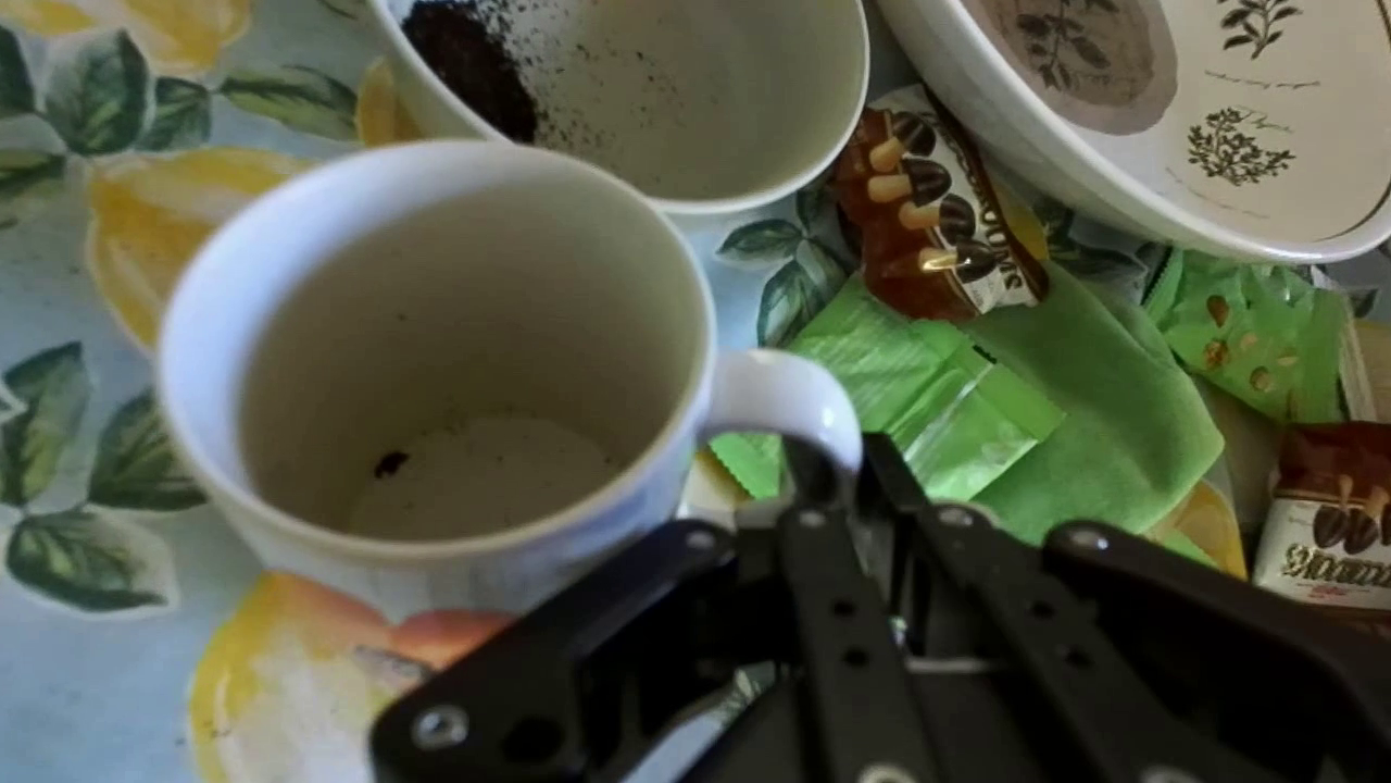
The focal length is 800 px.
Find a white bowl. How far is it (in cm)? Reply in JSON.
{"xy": [698, 94], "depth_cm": 27.6}
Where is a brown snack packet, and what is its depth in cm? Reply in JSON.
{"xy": [949, 268], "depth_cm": 28.6}
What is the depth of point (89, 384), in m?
0.190
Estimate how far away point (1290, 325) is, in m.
0.348
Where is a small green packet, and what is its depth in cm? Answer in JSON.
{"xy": [1248, 322], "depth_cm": 34.8}
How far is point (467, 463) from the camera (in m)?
0.184
